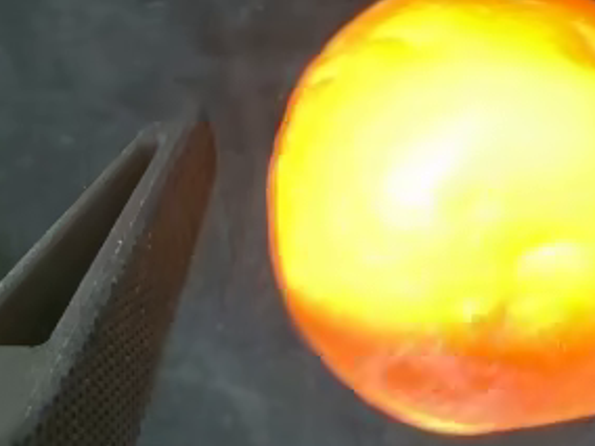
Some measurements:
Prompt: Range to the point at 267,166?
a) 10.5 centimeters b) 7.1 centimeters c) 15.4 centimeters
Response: c)

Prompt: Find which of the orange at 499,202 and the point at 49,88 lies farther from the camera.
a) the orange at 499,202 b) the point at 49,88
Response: b)

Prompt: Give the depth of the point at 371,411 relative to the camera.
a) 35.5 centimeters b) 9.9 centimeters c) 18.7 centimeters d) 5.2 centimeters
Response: c)

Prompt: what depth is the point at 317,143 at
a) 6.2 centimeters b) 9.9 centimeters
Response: b)

